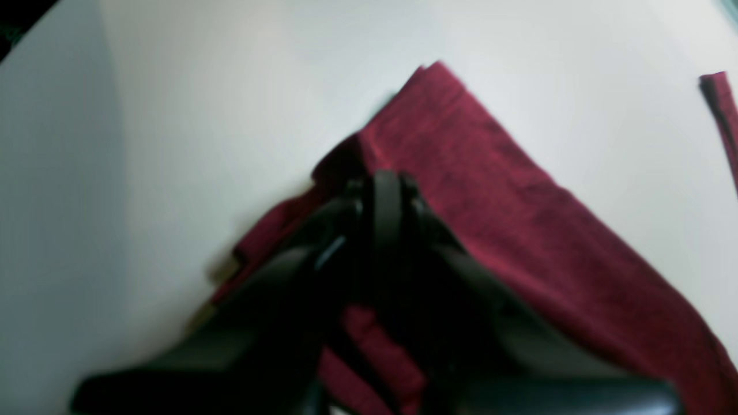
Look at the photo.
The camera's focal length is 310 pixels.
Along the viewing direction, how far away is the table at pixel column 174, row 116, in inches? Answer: 5.5 in
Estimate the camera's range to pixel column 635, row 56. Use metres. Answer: 0.251 m
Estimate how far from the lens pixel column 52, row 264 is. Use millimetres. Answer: 113 mm
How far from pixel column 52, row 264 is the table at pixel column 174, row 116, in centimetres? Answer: 7.4 cm
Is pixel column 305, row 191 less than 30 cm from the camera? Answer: yes
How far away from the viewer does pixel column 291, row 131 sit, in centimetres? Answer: 15.3 cm
